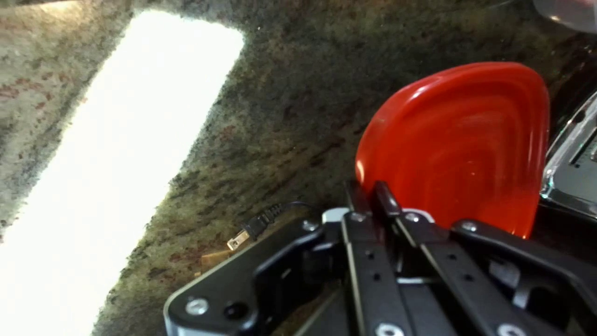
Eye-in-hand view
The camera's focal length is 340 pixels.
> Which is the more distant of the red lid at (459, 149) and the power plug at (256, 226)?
The power plug.
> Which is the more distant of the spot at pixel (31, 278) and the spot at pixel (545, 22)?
The spot at pixel (545, 22).
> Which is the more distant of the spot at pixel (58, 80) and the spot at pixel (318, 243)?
The spot at pixel (58, 80).
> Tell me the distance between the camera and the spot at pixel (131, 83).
236 mm.
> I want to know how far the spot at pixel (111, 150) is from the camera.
246 mm.
